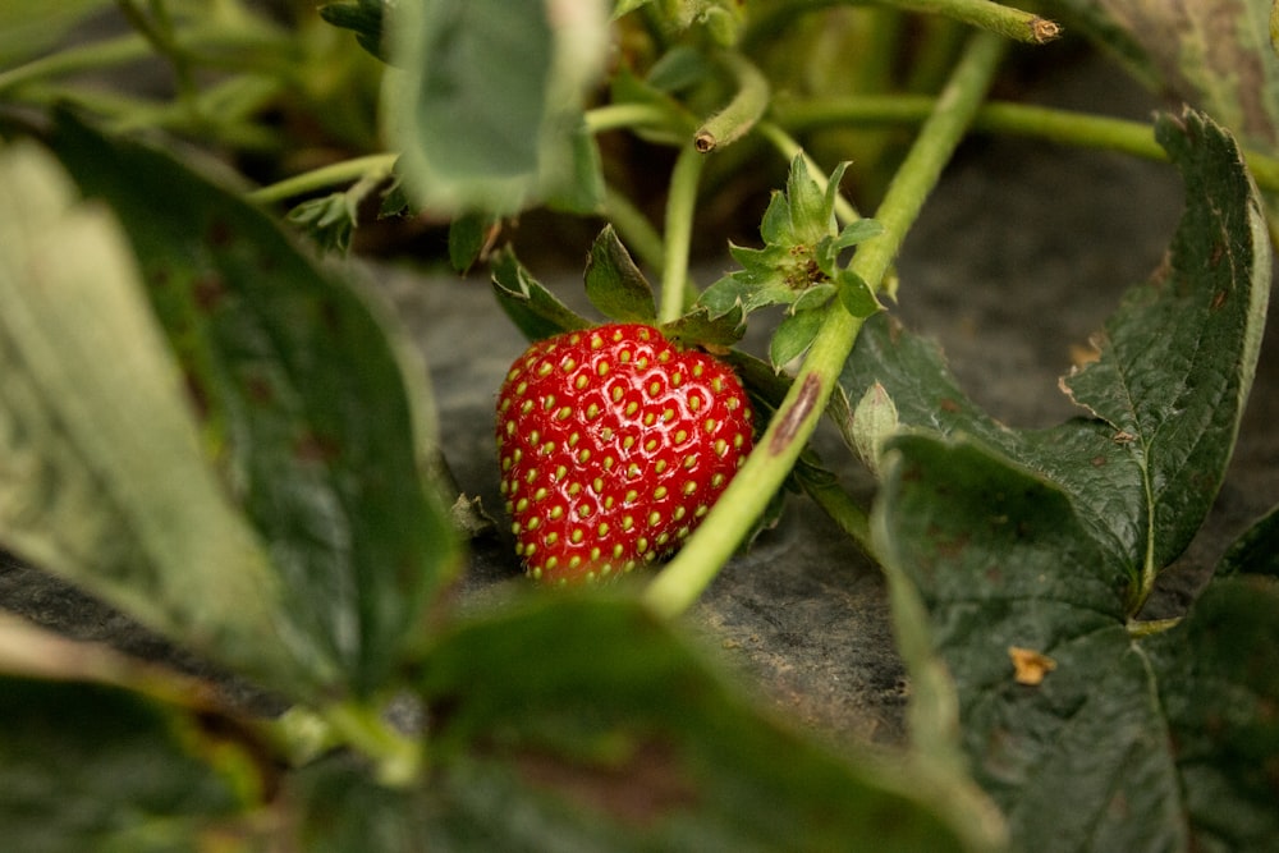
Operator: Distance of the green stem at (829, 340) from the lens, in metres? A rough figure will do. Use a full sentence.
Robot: The green stem at (829, 340) is at a depth of 0.22m.
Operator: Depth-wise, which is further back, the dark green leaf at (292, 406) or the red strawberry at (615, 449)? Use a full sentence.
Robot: Seen from the camera, of the dark green leaf at (292, 406) and the red strawberry at (615, 449) the further one is the red strawberry.
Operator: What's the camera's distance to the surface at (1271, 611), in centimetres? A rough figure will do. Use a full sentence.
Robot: Looking through the camera, the surface at (1271, 611) is about 19cm away.
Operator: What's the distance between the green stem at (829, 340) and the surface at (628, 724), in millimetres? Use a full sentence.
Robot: Measured point to point, the green stem at (829, 340) and the surface at (628, 724) are 76mm apart.
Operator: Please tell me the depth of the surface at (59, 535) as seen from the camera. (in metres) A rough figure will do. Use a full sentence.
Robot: In this image, the depth of the surface at (59, 535) is roughly 0.17m.
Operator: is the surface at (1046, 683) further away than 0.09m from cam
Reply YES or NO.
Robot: YES.
